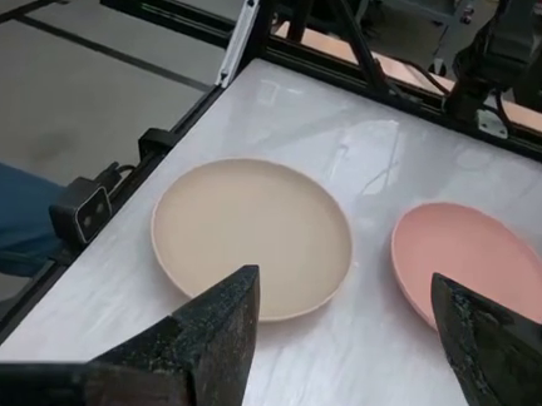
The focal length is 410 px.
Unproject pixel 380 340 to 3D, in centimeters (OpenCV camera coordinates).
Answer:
(10.2, 12.8, 36.8)

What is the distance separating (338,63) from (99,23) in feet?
6.593

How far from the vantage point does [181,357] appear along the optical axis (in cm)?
6.1

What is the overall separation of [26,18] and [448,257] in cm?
242.4

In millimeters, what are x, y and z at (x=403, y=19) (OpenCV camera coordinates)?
(1017, -1410, 3067)

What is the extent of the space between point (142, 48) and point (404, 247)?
2.086 m

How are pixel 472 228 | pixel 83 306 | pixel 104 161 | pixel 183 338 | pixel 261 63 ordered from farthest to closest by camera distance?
pixel 104 161 → pixel 261 63 → pixel 472 228 → pixel 83 306 → pixel 183 338

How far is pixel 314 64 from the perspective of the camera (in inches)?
26.83

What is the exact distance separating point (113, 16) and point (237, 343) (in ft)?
8.680

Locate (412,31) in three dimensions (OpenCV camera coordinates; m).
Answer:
(1.036, -1.256, 2.926)

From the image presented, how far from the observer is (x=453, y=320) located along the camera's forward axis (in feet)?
0.287

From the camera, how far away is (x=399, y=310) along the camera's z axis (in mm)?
394

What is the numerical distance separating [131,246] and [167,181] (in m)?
0.093

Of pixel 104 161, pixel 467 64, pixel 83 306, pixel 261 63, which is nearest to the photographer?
pixel 83 306

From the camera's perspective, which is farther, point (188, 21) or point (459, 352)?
point (188, 21)

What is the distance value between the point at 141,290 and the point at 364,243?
235 mm

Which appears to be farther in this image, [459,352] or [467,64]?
[467,64]

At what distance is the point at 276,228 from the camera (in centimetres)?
42.5

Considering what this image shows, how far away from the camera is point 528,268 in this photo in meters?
0.441

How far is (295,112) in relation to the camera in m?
0.597

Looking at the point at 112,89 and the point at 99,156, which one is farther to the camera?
the point at 112,89

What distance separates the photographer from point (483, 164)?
0.595m

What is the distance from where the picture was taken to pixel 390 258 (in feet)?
1.427
